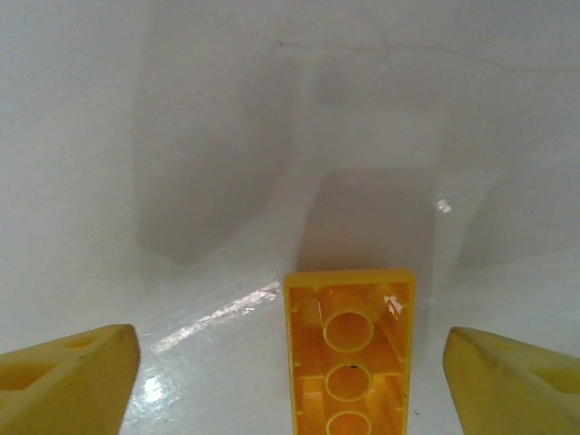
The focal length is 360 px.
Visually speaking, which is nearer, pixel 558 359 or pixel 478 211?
pixel 558 359

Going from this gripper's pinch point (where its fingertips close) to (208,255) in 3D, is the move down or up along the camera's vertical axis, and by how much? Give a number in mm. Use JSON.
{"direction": "up", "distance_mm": 22}

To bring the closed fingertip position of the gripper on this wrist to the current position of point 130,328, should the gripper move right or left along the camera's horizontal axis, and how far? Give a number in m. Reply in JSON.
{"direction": "left", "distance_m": 0.042}

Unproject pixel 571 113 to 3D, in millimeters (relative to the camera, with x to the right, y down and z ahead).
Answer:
(77, -28, 96)

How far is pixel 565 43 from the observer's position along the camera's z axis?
3.58 inches

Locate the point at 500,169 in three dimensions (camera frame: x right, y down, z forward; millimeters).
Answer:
(60, -14, 100)

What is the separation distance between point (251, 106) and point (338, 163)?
2.8 centimetres

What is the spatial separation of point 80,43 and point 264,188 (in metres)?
0.06

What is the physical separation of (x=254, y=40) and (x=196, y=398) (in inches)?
4.56

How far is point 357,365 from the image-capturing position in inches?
3.69

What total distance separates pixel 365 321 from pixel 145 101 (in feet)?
0.27

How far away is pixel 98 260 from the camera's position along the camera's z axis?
10.9 centimetres

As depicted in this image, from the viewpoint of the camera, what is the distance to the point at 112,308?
0.11 meters

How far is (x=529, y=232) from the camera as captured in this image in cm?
10.6

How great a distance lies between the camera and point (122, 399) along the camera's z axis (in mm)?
87

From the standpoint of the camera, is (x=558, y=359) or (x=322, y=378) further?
(x=322, y=378)

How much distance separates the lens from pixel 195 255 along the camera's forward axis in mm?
108

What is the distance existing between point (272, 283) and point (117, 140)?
6.1 centimetres

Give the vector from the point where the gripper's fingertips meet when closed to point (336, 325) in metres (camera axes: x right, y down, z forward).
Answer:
(0.011, -0.005, 0.000)

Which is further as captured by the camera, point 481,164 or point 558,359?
point 481,164

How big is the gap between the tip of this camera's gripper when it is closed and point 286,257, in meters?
0.03

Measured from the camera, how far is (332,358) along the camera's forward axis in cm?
9.6

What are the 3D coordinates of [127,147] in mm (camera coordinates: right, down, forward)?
(-45, -20, 99)

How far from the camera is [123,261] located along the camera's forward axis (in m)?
0.11

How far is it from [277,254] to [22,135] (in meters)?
0.08
